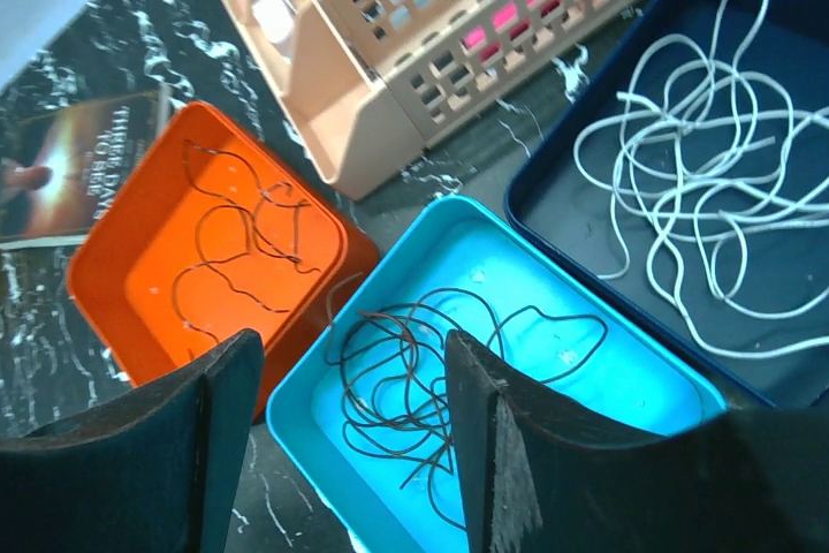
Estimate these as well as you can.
Under 40 centimeters from my fingertips to the navy tray at (555, 220)? Answer yes or no.
Yes
In the direction the gripper is pointing, how far off is the orange tray at (152, 300)? (Unit: cm) Answer in a sentence.
In the gripper's forward direction, the gap from the tips to the orange tray at (152, 300) measures 18.2 centimeters.
how far sideways is the orange tray at (152, 300) from the tool tip
(Unit: cm) Answer in a sentence.
Seen from the wrist camera, the orange tray at (152, 300) is offset from the fingertips by 18.2 centimeters left.
The teal tray at (601, 380): left or right of the hand? Answer in a sentence.
The teal tray at (601, 380) is positioned to the gripper's right.
By how much should the gripper move forward to bring its tips level with the teal tray at (601, 380)? (Unit: cm) Answer in a sentence.
To be level with the teal tray at (601, 380), the gripper must still advance 5.7 centimeters.
